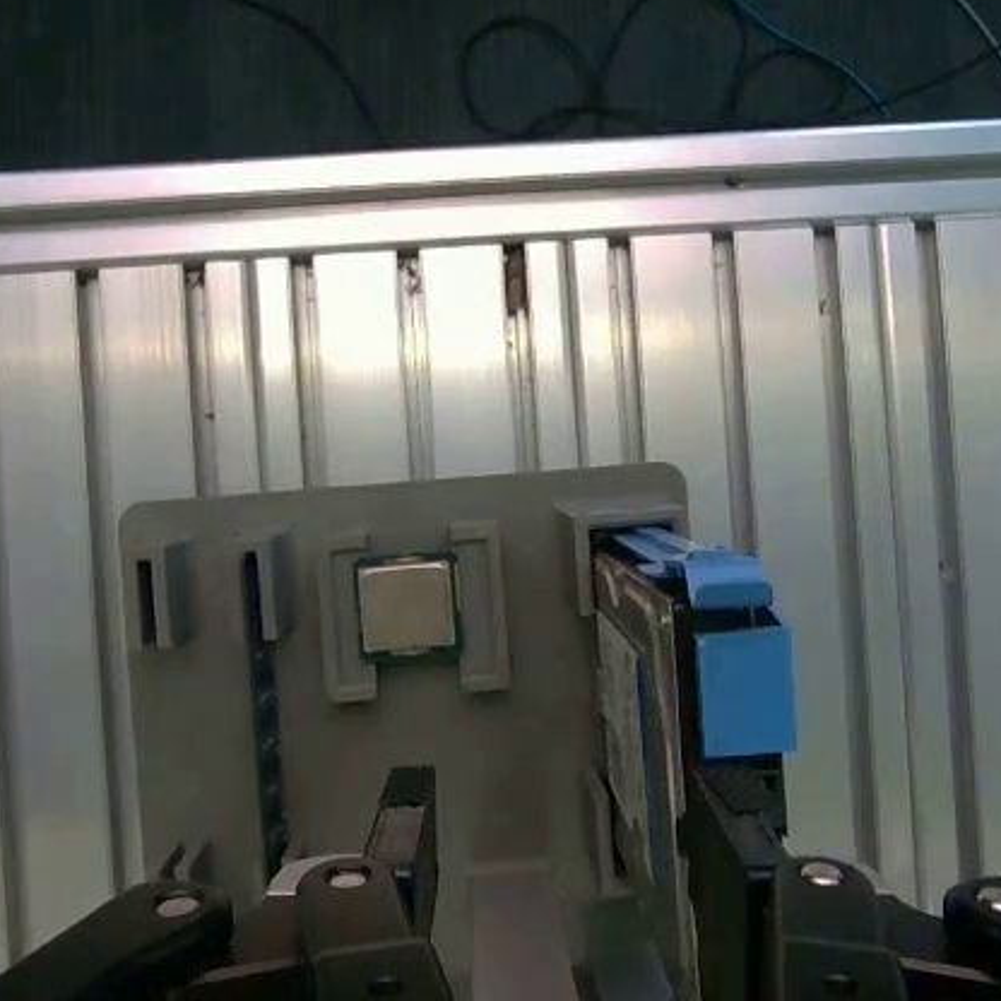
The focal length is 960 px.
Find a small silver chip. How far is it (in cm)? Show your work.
Pixel: (407, 605)
Edges: (359, 610), (455, 602)
Span in pixels = √((455 − 359)² + (610 − 602)²) = 96 px
Physical span ≈ 3.4 cm
Depth = focal length × physical span / span in pixels = 960 × 3.4 / 96 = 34.0 cm
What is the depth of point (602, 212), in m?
0.36
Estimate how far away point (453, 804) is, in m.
0.35
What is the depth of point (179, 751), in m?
0.34
